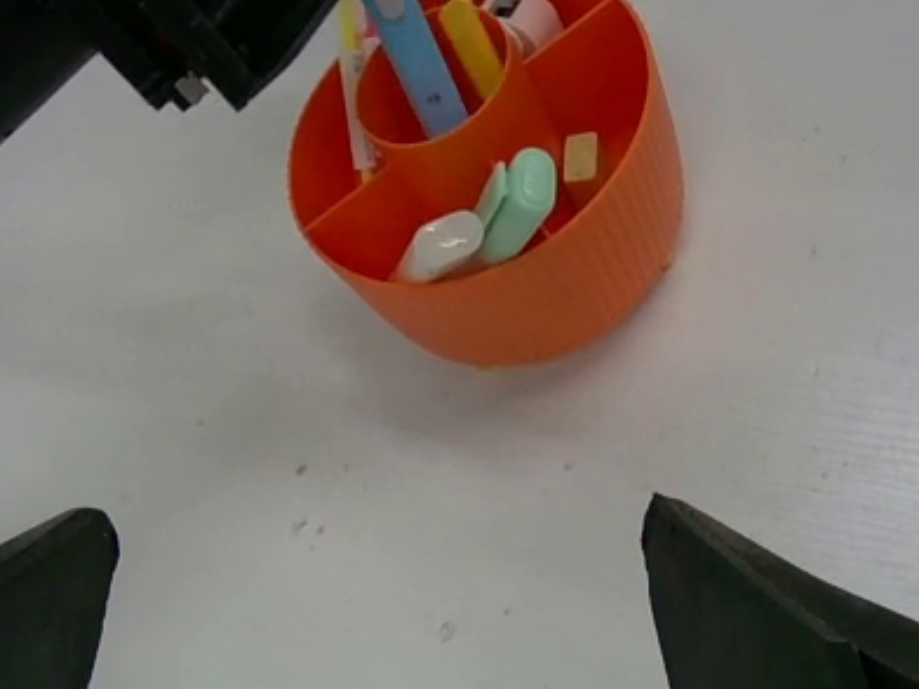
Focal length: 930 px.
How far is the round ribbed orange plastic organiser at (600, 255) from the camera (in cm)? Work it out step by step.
Actual size ≈ 14.0 cm
Edges: (368, 302), (642, 28)
Size in pixels = √((642 − 368)² + (302 − 28)²) = 387 px
Distance from the camera = focal length × actual size / size in pixels = 930 × 14.0 / 387 = 33.6 cm
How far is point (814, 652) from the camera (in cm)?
8.7
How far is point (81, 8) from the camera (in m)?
0.238
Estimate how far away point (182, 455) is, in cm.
47.2
